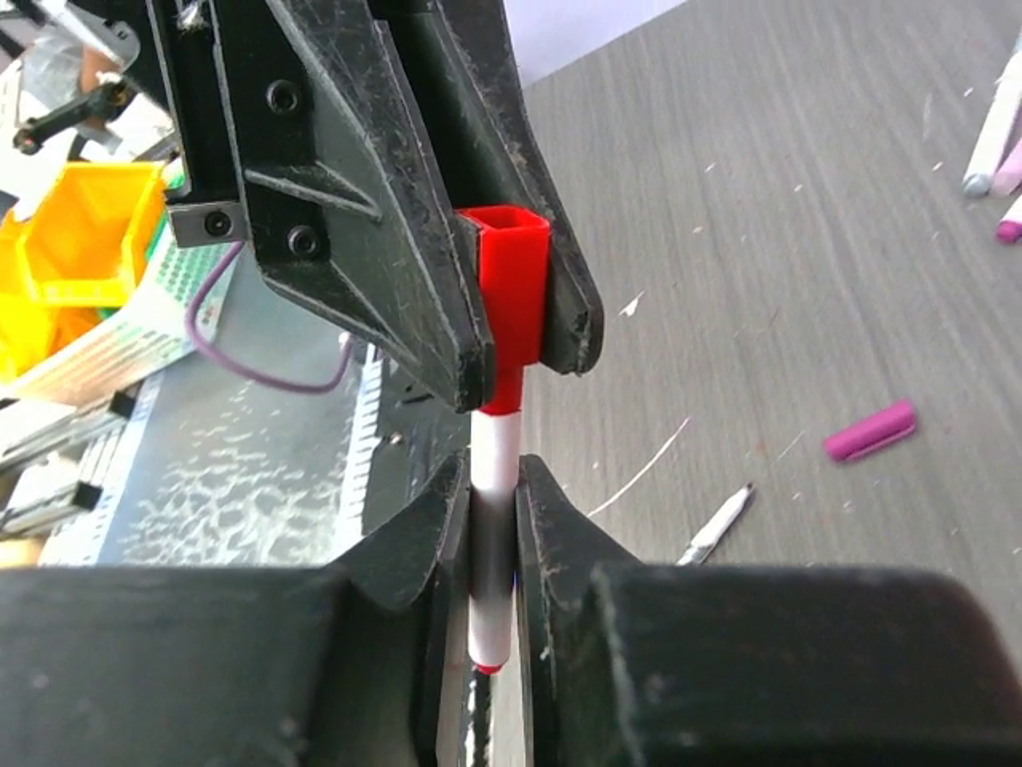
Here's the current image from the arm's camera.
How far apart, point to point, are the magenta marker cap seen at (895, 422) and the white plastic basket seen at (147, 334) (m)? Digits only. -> 0.689
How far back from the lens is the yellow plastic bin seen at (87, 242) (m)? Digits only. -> 0.739
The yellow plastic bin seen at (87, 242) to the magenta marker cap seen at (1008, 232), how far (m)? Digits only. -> 0.867
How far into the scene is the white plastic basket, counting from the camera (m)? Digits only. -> 0.674
